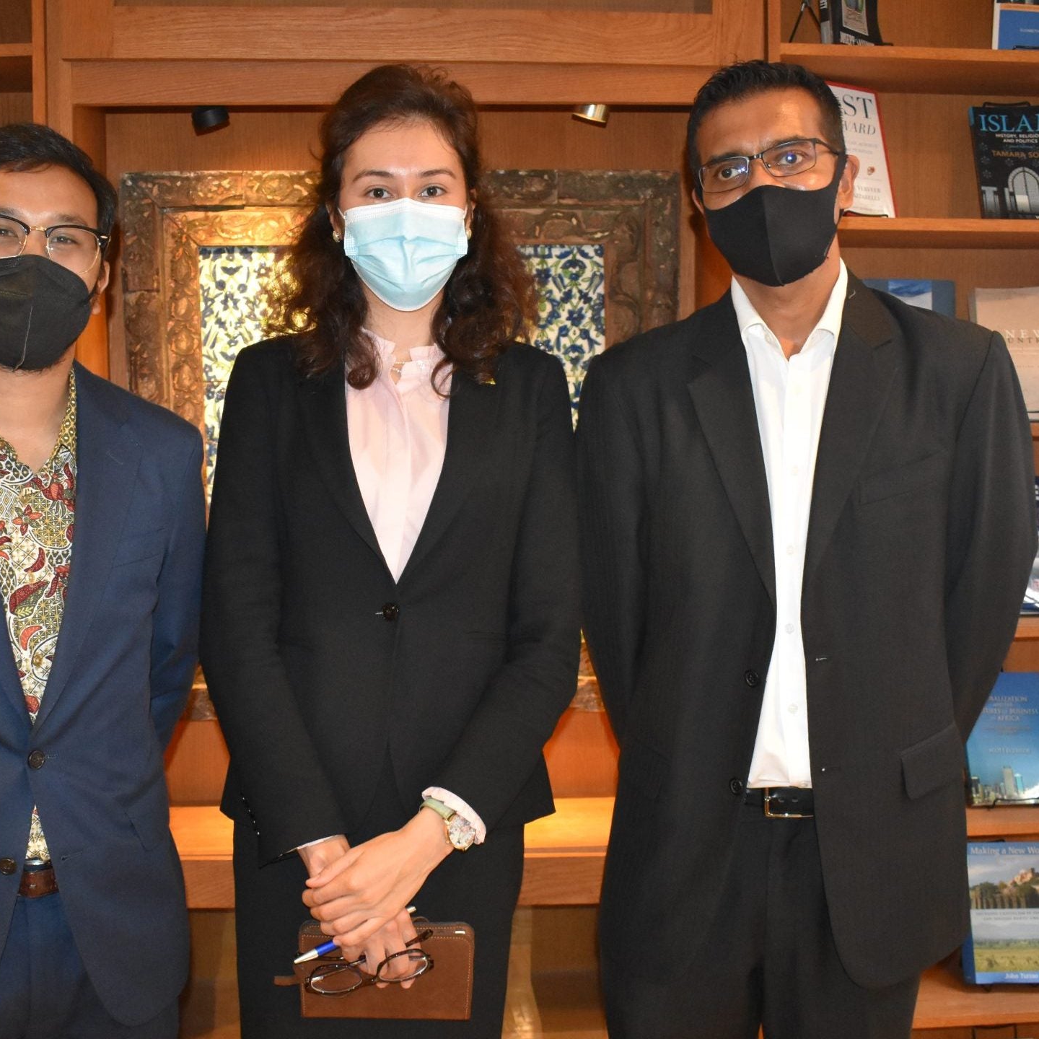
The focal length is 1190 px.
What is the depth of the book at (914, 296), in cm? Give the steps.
Endpoints: (863, 279), (955, 306)
Physical size ~ 24.6 cm
Size in the image = sqrt((955 - 863)**2 + (306 - 279)**2) = 96 px
Distance from the camera = focal length * physical size / size in the image = 1190 * 24.6 / 96 = 304.9 cm
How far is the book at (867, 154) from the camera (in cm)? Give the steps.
Endpoints: (851, 87), (873, 216)
Physical size ~ 31.9 cm
Size in the image = sqrt((873 - 851)**2 + (216 - 87)**2) = 131 px
Distance from the camera = focal length * physical size / size in the image = 1190 * 31.9 / 131 = 289.8 cm
